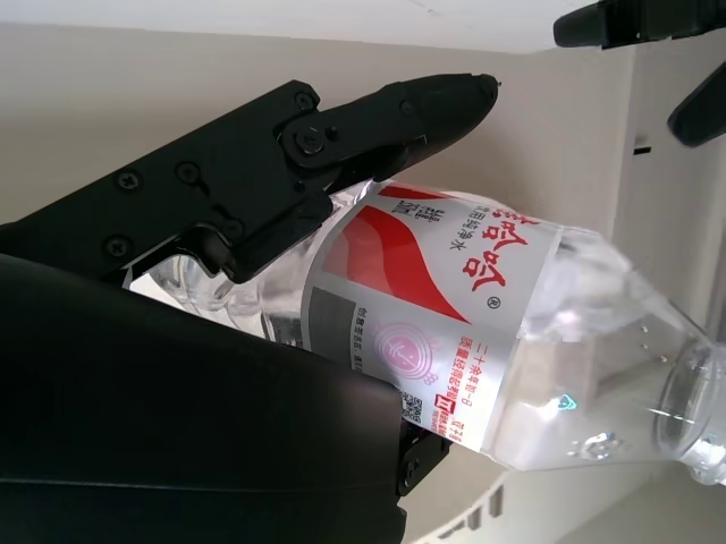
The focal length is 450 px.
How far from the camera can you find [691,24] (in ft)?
0.708
